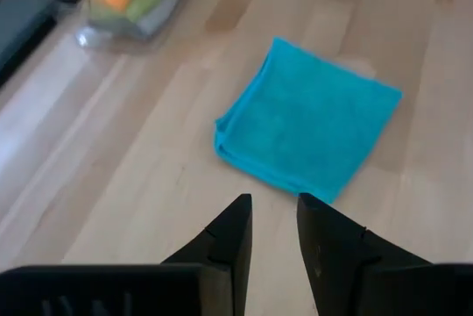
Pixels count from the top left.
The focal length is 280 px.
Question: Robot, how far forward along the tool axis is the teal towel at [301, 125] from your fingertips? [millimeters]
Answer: 200 millimetres more.

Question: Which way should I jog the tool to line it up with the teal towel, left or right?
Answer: I'd say right.

